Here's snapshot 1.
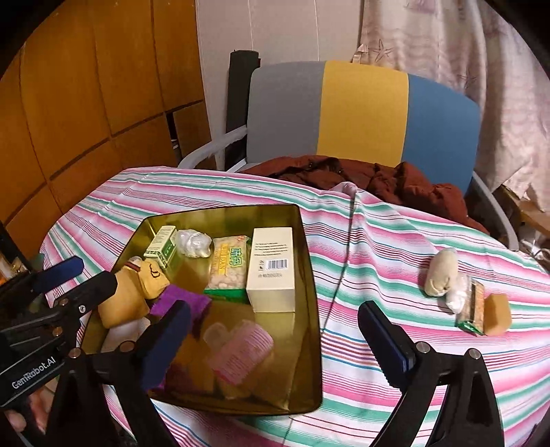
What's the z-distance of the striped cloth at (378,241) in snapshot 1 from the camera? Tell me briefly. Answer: Depth: 0.33 m.
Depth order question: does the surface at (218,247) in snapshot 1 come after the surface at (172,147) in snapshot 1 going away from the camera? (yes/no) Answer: no
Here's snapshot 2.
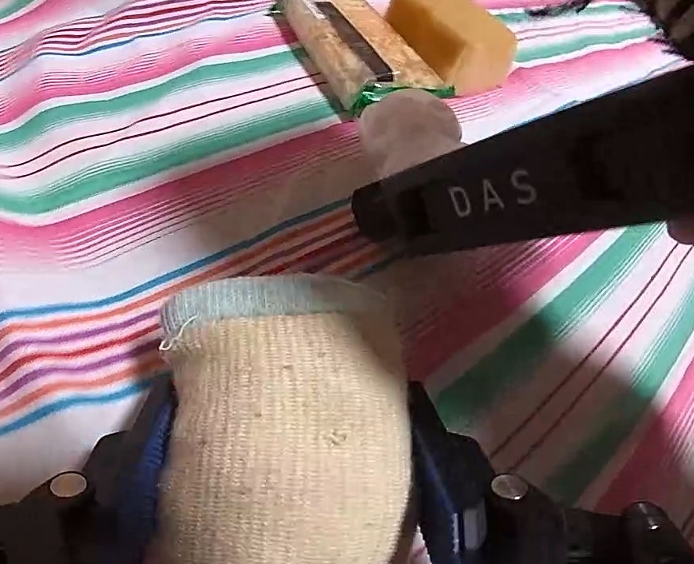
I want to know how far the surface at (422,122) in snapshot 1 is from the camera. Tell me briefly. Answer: That's 0.61 m.
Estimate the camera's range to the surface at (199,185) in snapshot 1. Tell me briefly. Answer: I'd estimate 0.51 m.
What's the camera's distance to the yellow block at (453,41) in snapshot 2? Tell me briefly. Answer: That's 0.22 m.
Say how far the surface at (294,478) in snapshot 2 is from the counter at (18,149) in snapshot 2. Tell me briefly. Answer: approx 0.17 m
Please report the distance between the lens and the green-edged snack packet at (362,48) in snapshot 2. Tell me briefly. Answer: I'd estimate 0.22 m.
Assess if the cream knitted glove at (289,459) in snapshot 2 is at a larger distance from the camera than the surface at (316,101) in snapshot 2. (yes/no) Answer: no
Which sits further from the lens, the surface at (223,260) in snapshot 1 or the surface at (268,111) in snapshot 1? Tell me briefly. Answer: The farther one is the surface at (268,111) in snapshot 1.
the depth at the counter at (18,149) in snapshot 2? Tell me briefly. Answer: Estimated at 0.16 m.
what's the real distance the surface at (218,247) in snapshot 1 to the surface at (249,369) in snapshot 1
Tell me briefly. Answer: About 0.19 m, straight-line.
